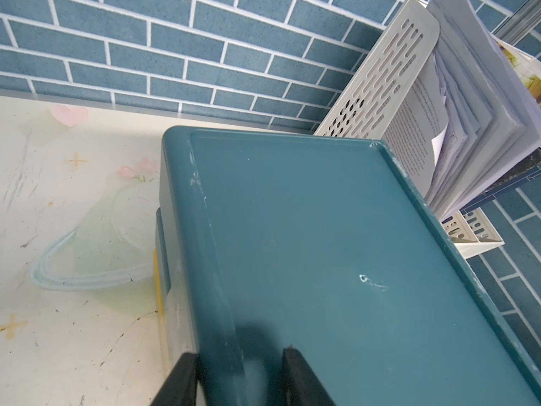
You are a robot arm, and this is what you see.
[request] gripper to the white perforated book rack at <362, 113>: go left or go right?
[reply] From what I can see, right.
[request] Along the approach axis only, how far from the fingertips to the white perforated book rack at <362, 113>?
[reply] Close to 0.354 m.
[request] In this wrist-cam shot, should you move up or down to point straight at the white perforated book rack at <362, 113>?
[reply] It's up.
